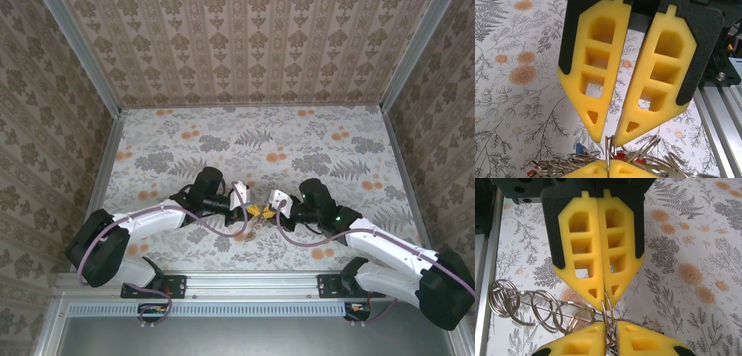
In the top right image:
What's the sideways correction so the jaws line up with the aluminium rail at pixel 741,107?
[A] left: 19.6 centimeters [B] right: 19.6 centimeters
B

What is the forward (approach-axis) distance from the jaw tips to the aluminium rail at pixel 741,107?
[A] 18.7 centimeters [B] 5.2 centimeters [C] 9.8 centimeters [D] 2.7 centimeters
A

